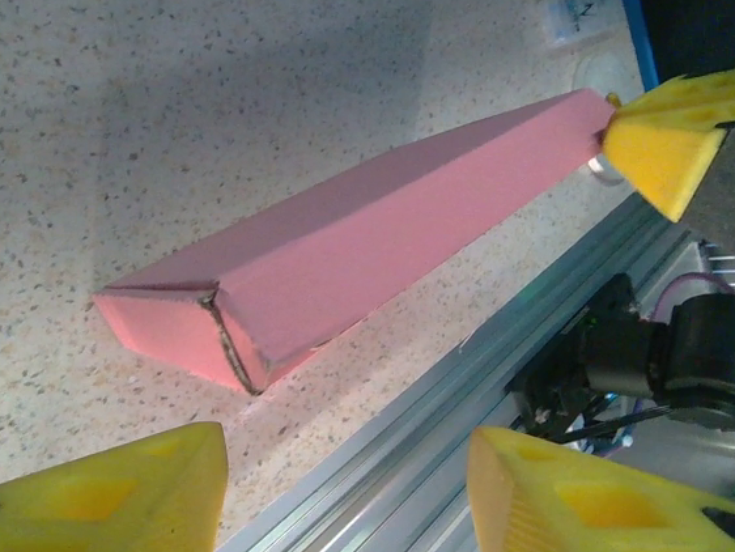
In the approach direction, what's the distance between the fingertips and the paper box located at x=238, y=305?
Approximately 36 millimetres
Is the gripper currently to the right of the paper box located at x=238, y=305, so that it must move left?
Yes
